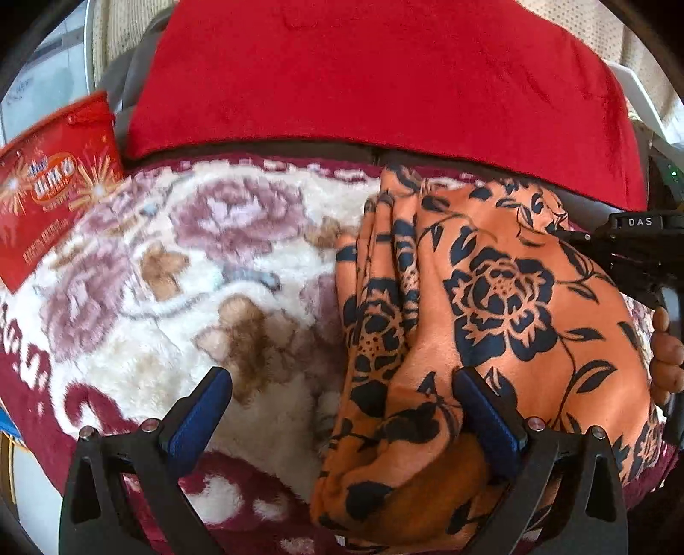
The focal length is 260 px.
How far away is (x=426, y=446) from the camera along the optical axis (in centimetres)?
7.4

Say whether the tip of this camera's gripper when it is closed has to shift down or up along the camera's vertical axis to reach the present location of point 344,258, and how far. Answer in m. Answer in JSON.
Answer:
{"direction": "up", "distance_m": 0.057}

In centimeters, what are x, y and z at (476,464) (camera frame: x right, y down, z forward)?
(4.9, 6.2, 7.0)

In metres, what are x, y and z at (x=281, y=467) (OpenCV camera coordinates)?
(-0.031, 0.091, 0.111)

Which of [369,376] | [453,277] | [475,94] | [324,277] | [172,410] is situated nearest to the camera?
[172,410]

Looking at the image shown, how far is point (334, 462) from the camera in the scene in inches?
3.30

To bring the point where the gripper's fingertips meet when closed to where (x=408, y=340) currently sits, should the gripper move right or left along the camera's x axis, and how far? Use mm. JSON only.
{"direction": "right", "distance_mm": 30}

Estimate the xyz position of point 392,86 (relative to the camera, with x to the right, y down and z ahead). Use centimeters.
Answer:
(7.9, -32.4, 31.0)

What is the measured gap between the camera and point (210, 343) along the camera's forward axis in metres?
0.146

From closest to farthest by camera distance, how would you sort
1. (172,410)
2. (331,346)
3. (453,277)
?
(172,410) < (453,277) < (331,346)

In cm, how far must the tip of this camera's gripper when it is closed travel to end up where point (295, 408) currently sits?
4.0

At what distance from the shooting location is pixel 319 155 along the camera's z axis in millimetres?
362

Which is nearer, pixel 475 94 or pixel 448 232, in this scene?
pixel 448 232

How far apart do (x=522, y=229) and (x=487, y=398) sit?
0.120 metres

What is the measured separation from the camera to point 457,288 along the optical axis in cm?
12.3

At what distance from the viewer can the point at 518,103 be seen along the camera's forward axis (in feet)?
0.926

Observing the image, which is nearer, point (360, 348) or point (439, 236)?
point (360, 348)

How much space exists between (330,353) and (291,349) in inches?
0.96

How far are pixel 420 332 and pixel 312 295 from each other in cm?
9.6

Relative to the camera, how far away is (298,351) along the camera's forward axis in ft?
0.519

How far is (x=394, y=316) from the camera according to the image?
0.121m

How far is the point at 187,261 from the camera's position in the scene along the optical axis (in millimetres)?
177

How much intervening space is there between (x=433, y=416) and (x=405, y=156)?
0.379 m

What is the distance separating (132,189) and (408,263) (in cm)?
38.8

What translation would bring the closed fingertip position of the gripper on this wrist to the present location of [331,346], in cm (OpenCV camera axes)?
(-0.7, 0.0, 3.4)

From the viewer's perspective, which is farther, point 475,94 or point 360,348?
point 475,94
